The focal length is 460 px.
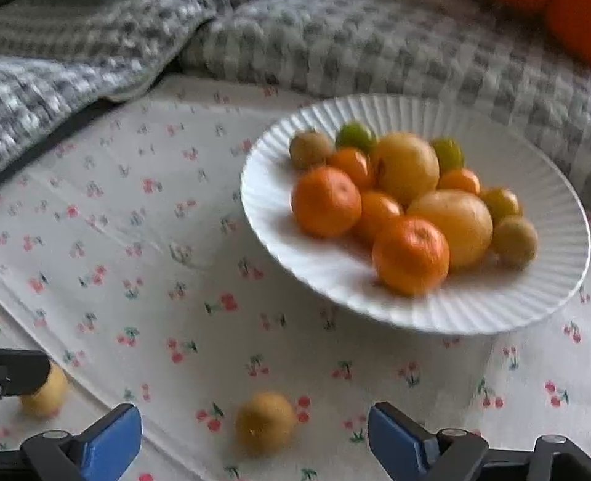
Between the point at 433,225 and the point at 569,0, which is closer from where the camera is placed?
the point at 433,225

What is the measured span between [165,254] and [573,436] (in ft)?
0.86

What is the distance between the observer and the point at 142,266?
0.27 metres

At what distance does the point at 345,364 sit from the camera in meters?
0.23

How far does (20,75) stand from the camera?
379 millimetres

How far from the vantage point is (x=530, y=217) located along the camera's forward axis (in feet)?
0.87

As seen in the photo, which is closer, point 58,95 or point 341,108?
point 341,108

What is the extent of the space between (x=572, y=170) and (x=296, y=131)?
21.7 cm

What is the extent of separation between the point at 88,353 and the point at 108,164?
18.1cm

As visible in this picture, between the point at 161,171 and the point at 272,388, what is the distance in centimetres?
20.1

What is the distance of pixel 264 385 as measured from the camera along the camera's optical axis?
0.22 metres

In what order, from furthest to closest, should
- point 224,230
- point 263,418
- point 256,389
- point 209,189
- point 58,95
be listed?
point 58,95 → point 209,189 → point 224,230 → point 256,389 → point 263,418

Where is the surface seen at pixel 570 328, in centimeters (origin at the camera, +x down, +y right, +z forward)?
(4.8, 17.1, 24.1)

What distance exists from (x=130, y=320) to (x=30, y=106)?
0.25 meters

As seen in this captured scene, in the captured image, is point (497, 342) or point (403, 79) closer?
point (497, 342)

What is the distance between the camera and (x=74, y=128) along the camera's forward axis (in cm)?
38.9

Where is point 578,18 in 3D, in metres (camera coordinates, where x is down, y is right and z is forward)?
(-0.218, 0.268, 0.334)

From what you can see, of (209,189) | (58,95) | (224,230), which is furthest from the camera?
(58,95)

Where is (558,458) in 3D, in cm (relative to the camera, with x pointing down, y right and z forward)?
(4.2, 5.6, 7.6)

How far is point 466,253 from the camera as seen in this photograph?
231mm

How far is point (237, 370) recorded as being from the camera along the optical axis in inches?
8.77

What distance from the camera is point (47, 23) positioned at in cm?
51.7

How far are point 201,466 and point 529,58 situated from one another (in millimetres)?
417
